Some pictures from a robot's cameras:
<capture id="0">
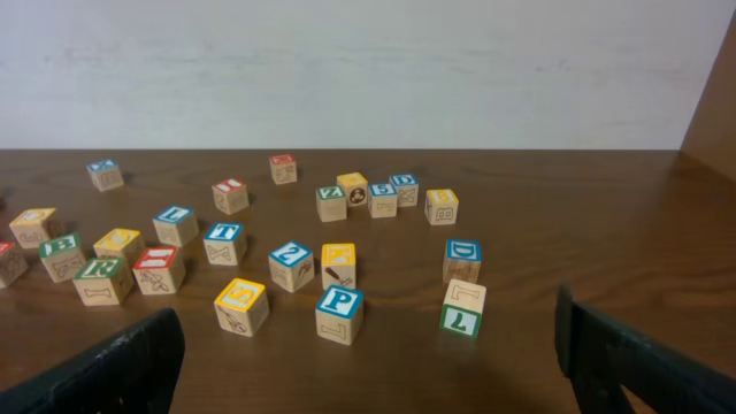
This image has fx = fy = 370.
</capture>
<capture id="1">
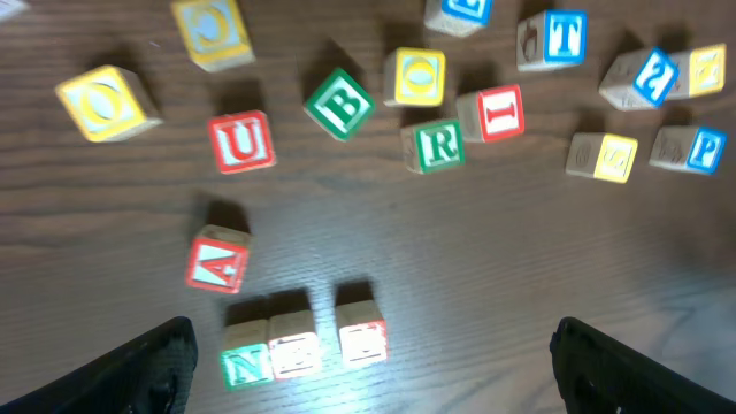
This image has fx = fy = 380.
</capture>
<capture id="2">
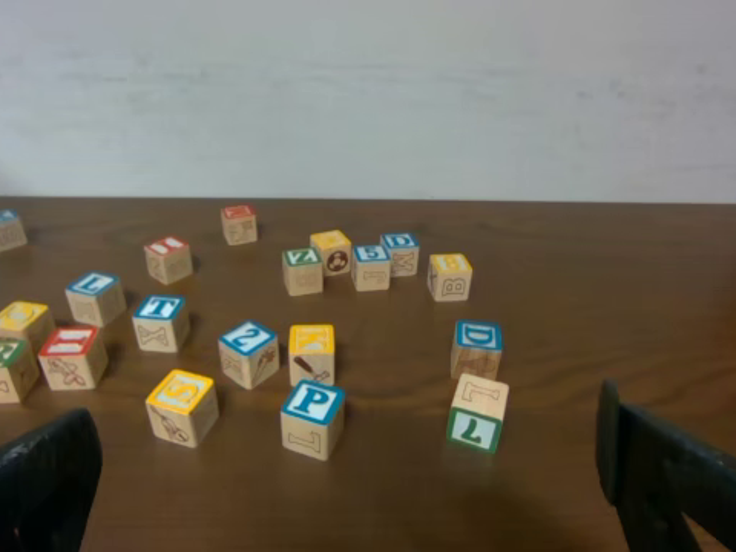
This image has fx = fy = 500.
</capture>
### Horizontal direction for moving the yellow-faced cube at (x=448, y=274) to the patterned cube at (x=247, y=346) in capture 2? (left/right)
Left.

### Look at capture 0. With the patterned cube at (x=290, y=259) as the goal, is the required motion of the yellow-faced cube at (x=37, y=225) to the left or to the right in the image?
Right.

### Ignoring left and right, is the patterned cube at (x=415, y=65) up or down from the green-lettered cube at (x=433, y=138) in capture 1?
Up.

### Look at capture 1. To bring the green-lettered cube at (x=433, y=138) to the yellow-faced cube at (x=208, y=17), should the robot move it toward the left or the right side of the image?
Left.

